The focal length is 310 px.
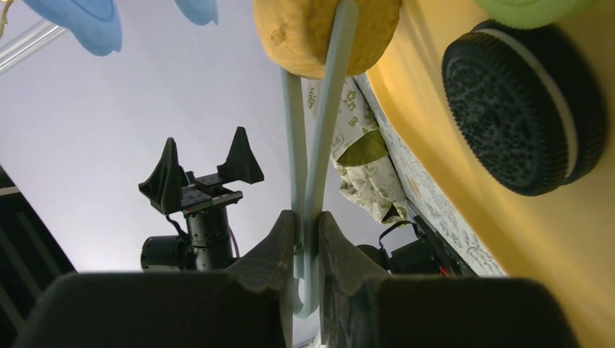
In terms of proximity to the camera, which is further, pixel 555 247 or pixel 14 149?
pixel 14 149

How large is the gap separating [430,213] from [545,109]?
34.8 cm

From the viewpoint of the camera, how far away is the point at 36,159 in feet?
2.716

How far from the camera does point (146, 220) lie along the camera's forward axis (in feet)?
2.768

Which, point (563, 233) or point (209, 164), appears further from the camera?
point (209, 164)

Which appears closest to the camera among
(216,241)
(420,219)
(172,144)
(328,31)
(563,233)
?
(563,233)

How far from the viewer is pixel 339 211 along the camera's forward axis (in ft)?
2.600

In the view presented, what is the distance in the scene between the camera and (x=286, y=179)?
0.788 m

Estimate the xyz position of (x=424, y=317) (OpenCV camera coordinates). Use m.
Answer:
(0.011, 0.014, 0.030)

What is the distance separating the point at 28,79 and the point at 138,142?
31.1 cm

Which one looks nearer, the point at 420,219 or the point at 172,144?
the point at 172,144

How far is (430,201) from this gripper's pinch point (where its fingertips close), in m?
0.232

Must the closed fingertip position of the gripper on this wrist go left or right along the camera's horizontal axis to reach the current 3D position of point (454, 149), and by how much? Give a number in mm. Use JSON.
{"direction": "right", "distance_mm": 76}

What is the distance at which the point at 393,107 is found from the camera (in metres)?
0.235

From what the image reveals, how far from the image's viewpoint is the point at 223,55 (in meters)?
0.746

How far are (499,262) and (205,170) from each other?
0.758m

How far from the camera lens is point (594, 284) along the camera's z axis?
0.093 metres

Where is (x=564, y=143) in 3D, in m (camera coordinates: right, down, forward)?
(0.050, -0.007, 0.062)

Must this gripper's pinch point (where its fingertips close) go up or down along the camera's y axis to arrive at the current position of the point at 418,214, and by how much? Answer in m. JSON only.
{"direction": "down", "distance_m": 0.044}

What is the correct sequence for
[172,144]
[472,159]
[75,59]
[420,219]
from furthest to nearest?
[75,59] → [420,219] → [172,144] → [472,159]

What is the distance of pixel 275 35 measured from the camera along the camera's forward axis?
4.77 inches

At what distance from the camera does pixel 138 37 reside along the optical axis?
75.5 cm

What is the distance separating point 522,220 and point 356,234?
691 millimetres

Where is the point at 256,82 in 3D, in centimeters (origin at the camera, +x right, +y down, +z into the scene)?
(-13.0, -22.9, 75.1)

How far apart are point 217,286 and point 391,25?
0.130 m

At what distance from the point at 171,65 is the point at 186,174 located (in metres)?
0.398

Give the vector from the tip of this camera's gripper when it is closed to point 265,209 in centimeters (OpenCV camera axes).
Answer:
(-11.6, 6.4, 65.7)
